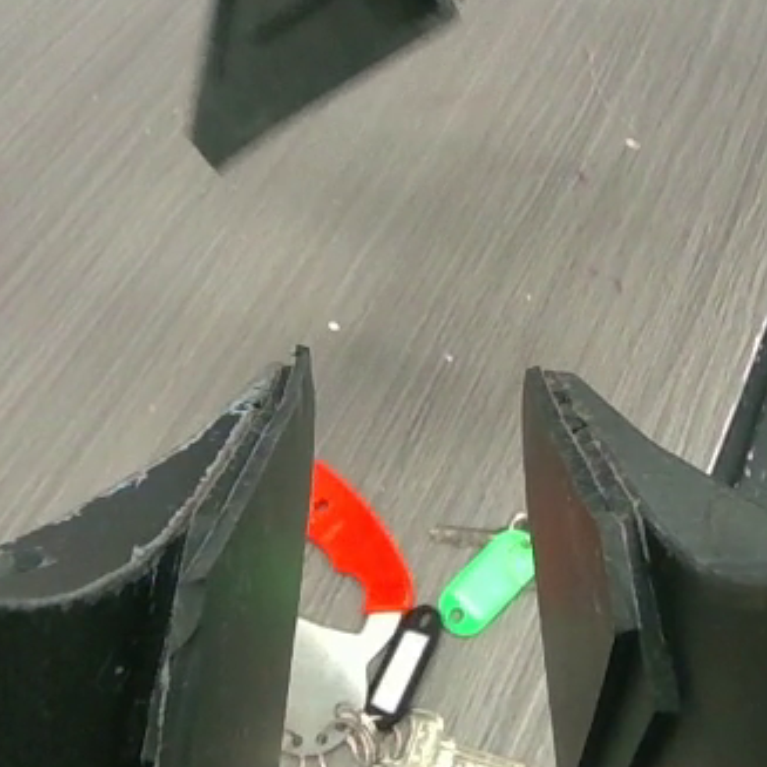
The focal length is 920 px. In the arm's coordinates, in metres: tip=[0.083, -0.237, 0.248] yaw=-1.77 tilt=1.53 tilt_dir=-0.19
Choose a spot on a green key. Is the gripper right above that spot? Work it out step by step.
Green key: at (500, 571)
Spot straight below the gripper: (541, 715)
Error right in the picture ≈ -0.012 m
Error up in the picture ≈ 0.053 m
Picture right, in the arm's axes = (cos(yaw), sin(yaw)) = (cos(-1.77), sin(-1.77)) = (-0.198, -0.980)
Picture up, in the arm's axes = (-sin(yaw), cos(yaw)) = (0.980, -0.198)
Move = error right × picture right + error up × picture up = -0.012 × (-0.198, -0.980) + 0.053 × (0.980, -0.198) = (0.054, 0.001) m
Target = tip + move = (0.083, -0.237) + (0.054, 0.001) = (0.137, -0.236) m
Length of the move = √(0.054² + 0.001²) = 0.054 m
Lined up (within 0.02 m)? 0.054 ≥ 0.02, so no
